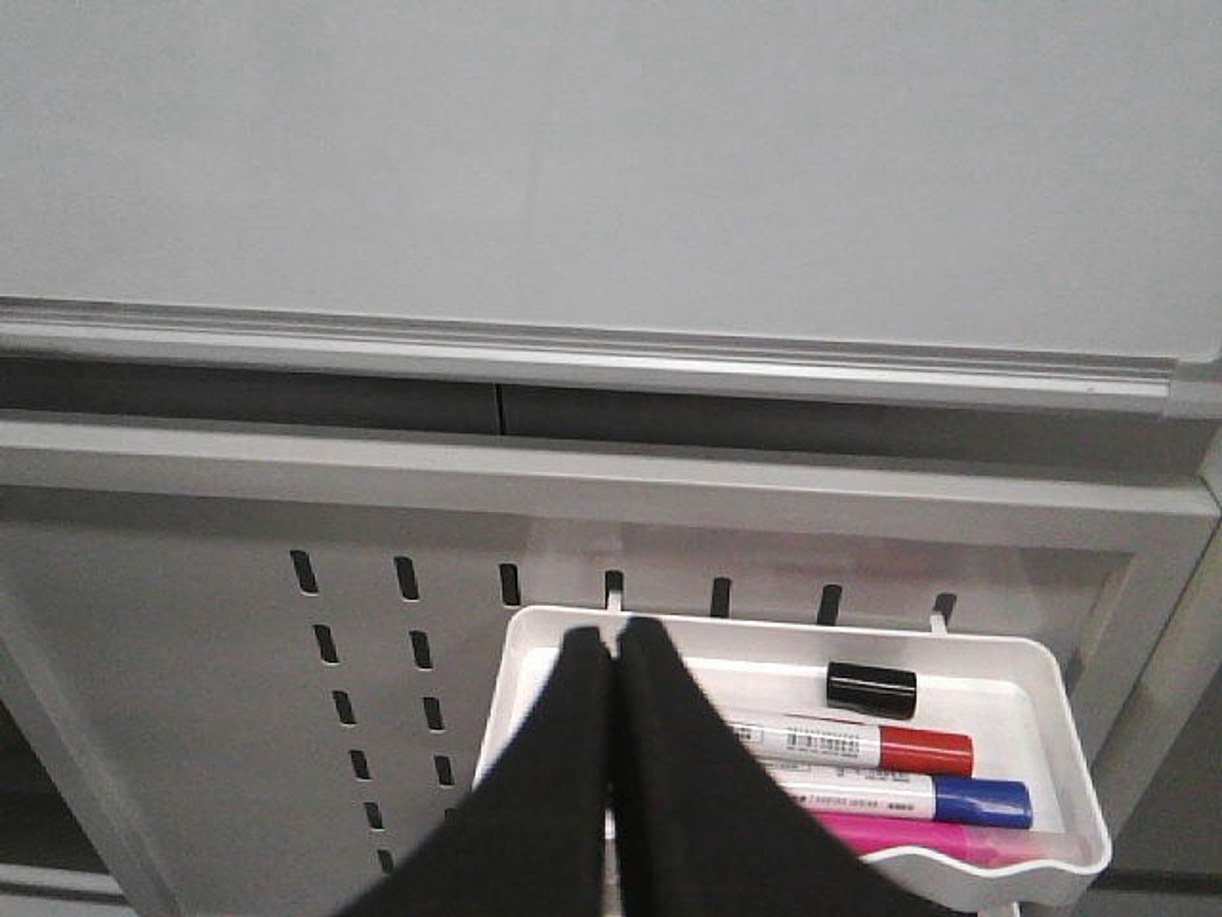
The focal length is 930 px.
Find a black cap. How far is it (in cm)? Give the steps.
Pixel: (873, 686)
Opposite edges: (827, 686), (914, 696)
Size in the image = sqrt((914 - 827)^2 + (696 - 686)^2) = 88 px
Real size: about 3.1 cm
Depth = focal length * real size / size in the image = 930 * 3.1 / 88 = 32.8 cm
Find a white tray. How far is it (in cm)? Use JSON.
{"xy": [764, 631], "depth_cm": 35.8}
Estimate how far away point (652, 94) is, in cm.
23.5
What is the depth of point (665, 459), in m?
0.313
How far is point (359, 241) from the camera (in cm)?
26.8
